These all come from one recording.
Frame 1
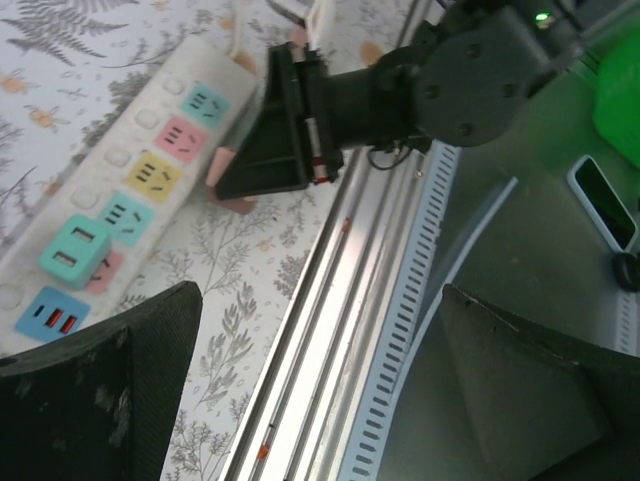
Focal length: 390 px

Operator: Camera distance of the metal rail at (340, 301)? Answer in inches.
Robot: 15.6
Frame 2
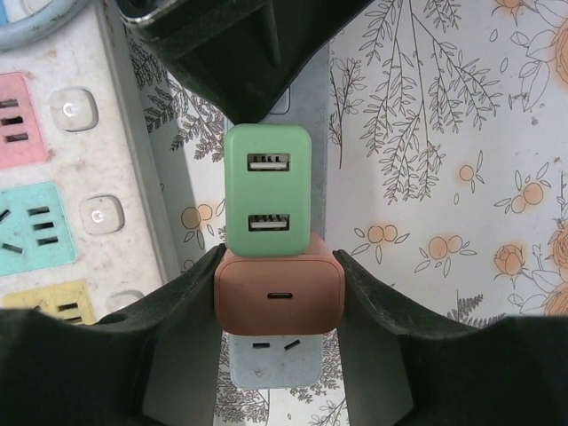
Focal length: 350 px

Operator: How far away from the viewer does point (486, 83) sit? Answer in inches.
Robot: 7.0
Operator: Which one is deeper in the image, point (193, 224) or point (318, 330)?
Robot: point (193, 224)
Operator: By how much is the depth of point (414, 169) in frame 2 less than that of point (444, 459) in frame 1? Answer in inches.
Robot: 8.6
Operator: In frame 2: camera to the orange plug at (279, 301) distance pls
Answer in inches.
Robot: 4.4
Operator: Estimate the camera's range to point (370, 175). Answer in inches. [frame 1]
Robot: 17.6
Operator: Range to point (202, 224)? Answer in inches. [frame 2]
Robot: 7.0
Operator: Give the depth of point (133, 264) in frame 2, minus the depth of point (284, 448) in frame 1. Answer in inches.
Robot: -7.7
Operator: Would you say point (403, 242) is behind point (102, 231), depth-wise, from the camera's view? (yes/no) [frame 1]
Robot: yes
